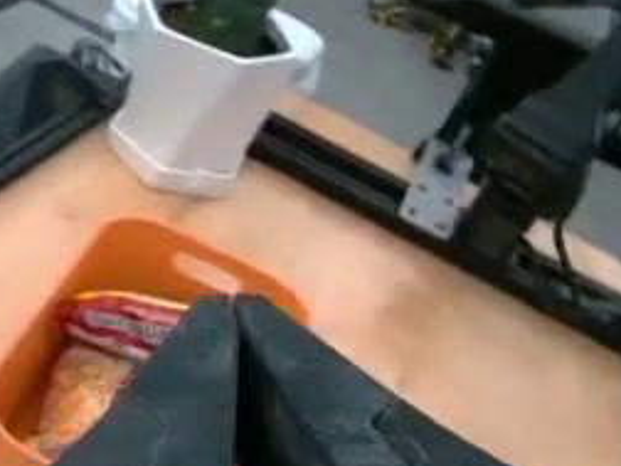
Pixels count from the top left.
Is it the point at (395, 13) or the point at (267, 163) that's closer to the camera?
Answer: the point at (267, 163)
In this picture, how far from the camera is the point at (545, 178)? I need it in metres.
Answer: 0.721 metres
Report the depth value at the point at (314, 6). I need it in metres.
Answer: 3.623 metres
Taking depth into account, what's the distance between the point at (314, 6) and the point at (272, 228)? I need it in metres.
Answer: 3.087 metres
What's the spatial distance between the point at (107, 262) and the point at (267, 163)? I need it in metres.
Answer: 0.320 metres
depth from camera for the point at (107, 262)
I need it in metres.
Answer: 0.495 metres
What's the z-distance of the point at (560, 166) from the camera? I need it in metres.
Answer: 0.714 metres
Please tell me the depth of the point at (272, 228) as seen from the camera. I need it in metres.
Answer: 0.708 metres
